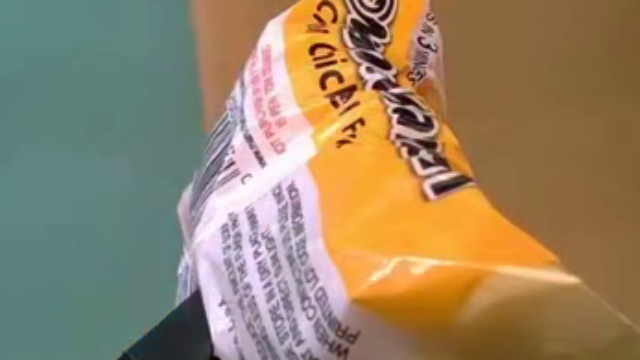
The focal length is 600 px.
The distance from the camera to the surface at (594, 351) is 2.5 in.
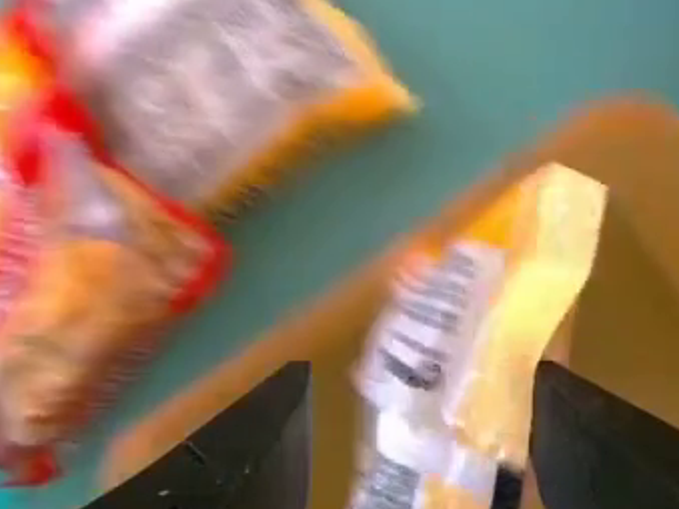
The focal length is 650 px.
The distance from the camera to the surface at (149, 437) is 9.8 in.
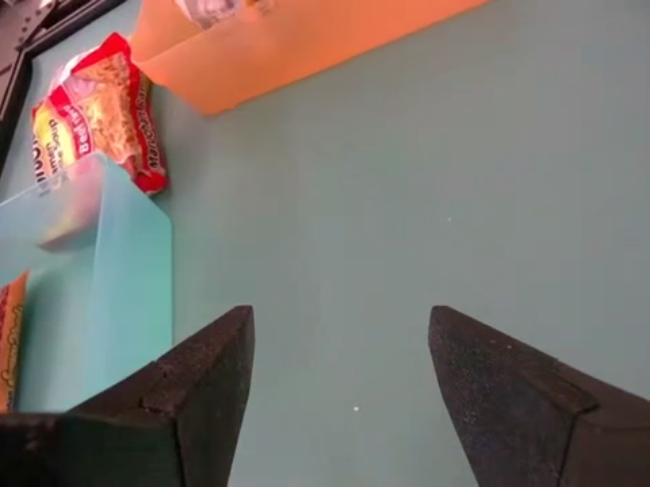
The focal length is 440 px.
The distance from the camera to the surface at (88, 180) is 11.0 in.
